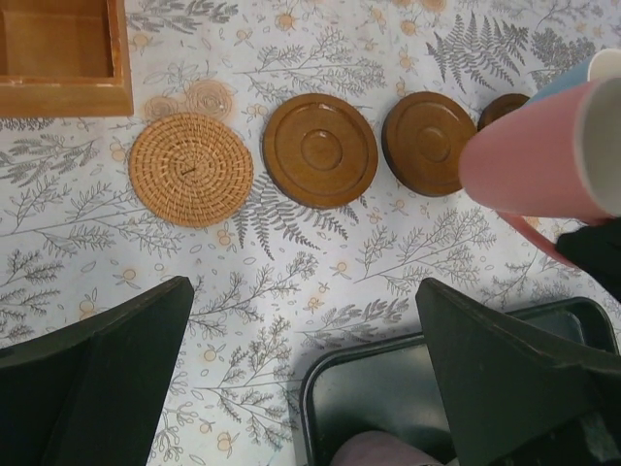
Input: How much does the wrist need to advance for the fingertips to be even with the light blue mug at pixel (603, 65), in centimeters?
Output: 25.3
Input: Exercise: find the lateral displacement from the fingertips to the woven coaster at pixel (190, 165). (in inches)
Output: 3.8 left
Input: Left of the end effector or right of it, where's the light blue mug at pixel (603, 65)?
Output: right
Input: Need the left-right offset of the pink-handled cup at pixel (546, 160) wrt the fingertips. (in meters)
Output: 0.139 right
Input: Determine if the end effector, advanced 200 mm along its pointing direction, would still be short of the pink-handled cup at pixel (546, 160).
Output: nope
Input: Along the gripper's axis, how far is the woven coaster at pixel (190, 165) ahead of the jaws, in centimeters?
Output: 16.6
